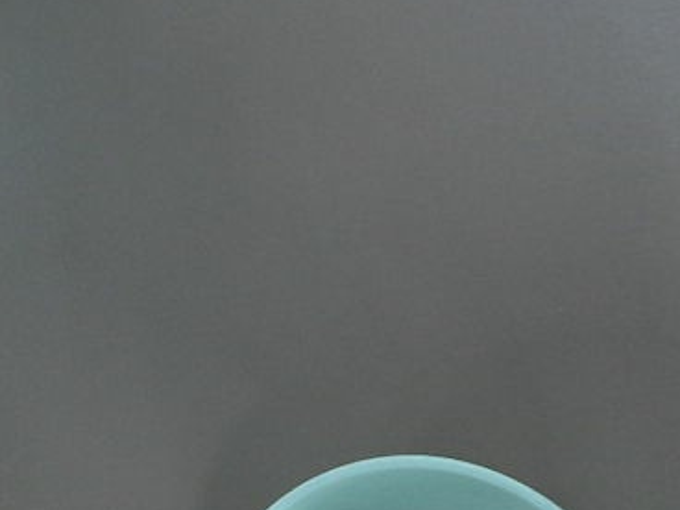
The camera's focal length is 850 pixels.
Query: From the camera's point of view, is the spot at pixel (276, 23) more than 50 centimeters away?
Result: No
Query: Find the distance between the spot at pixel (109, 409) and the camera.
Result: Around 32.7 centimeters
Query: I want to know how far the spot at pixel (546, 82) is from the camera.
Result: Around 30.2 centimeters
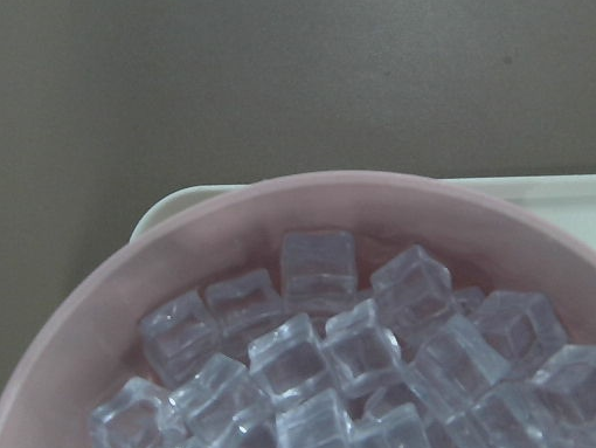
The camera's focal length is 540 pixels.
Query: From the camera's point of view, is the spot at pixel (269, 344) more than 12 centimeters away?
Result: Yes
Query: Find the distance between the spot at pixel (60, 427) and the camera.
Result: Around 16.4 centimeters
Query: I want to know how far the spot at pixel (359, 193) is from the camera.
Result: Around 16.3 centimeters
